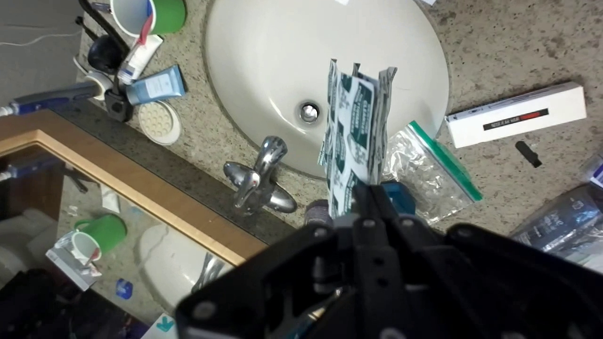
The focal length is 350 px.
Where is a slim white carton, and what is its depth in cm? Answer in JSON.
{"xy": [516, 115], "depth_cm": 45.1}
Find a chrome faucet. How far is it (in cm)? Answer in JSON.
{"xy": [259, 181], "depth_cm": 53.8}
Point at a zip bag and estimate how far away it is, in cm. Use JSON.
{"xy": [419, 173], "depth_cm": 56.4}
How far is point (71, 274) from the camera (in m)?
0.865
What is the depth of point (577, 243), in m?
0.457
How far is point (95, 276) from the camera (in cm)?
90.0
